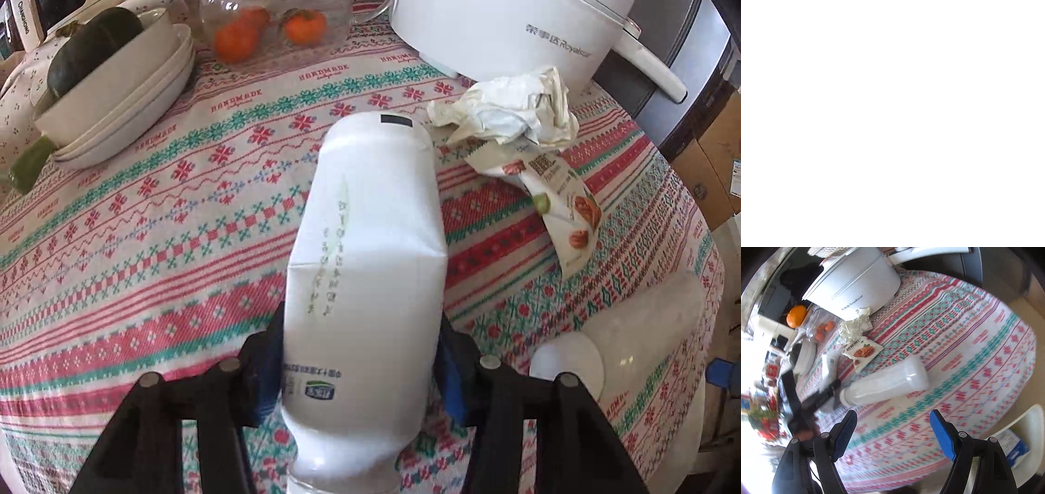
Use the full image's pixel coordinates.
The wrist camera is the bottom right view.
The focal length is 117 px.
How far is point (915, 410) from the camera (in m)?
0.177
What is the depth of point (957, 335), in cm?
16.2
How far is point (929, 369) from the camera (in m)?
0.179
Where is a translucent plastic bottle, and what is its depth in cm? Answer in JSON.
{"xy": [885, 382], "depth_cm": 16.5}
